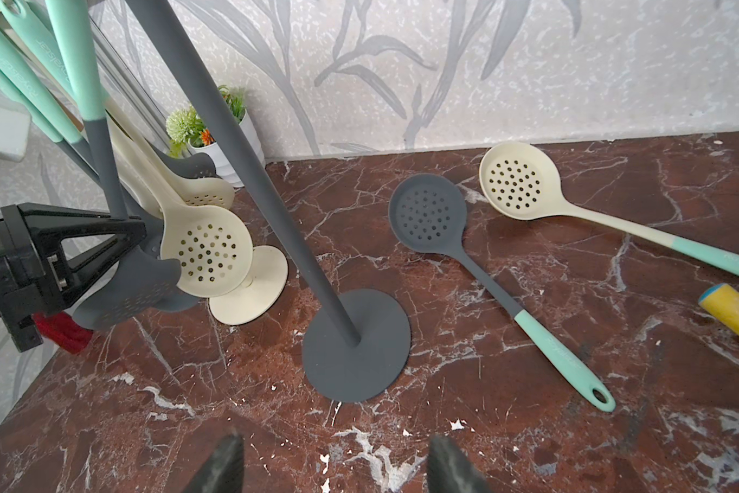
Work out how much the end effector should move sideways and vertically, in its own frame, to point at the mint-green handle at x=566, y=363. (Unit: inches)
It's 8.6 inches to the right and 6.3 inches down.
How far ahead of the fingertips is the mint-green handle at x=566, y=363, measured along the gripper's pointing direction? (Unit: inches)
About 7.9 inches.
